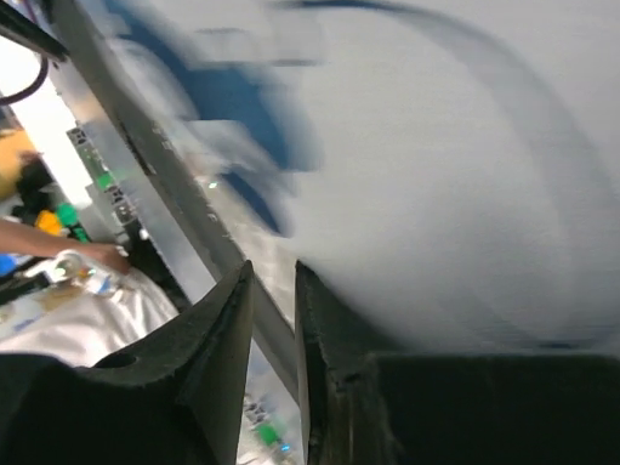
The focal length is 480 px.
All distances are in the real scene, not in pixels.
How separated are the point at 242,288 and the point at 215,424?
4.4cm

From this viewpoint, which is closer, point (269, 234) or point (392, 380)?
point (392, 380)

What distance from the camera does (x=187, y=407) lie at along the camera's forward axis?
0.071 m

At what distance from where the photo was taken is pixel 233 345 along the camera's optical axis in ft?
0.397

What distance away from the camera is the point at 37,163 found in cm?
225.0

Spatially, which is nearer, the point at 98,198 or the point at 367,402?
the point at 367,402

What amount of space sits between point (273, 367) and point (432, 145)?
0.320 meters

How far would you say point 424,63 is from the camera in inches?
2.96

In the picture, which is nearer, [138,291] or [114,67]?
[114,67]

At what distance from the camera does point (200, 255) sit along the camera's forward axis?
38.2 centimetres

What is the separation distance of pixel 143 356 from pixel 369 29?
0.067m

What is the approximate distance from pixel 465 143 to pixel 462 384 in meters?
0.053

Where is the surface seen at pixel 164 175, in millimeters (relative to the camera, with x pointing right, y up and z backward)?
(-103, 40, -331)

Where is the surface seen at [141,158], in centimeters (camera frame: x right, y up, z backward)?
(-13.3, 5.8, -36.9)

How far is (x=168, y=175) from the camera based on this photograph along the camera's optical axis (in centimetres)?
31.9

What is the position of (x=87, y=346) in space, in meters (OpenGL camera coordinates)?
(-0.474, -0.244, -1.004)

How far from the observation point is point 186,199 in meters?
0.315

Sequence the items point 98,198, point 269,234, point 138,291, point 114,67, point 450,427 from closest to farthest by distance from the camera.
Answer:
point 450,427 → point 269,234 → point 114,67 → point 98,198 → point 138,291

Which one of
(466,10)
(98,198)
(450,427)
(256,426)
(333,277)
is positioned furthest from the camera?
(98,198)

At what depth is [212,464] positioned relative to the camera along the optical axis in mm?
96

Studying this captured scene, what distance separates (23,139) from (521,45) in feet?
8.597

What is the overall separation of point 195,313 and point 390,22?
0.224 feet

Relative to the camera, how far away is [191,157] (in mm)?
245
